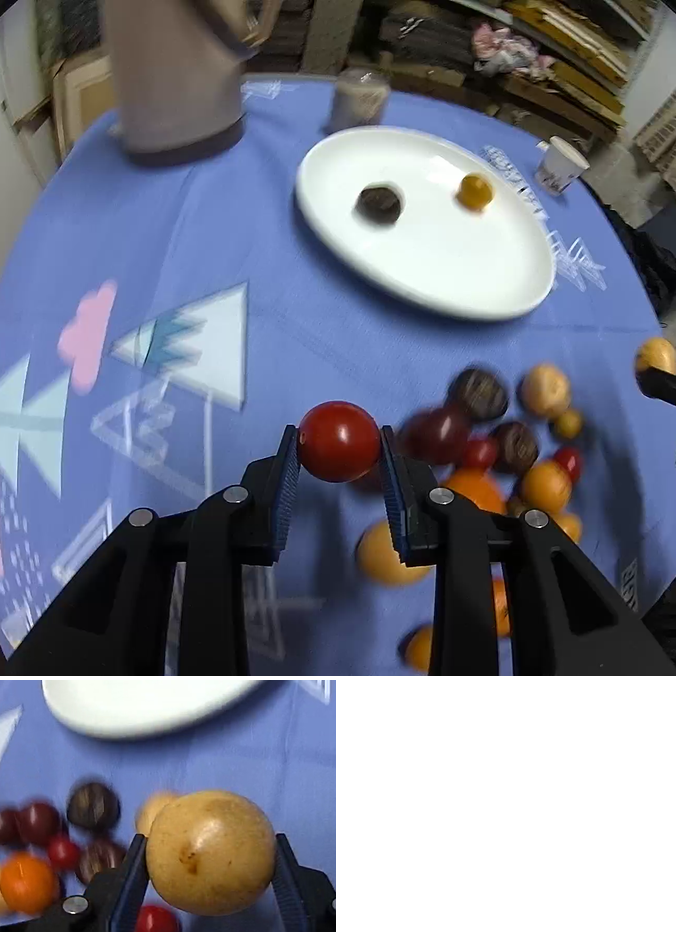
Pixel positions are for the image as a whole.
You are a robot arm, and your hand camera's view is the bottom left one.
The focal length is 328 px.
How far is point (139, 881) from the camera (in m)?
0.096
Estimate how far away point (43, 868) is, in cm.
20.4
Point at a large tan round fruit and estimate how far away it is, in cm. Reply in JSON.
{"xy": [211, 853], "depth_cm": 9.5}
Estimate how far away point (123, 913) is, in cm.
7.6
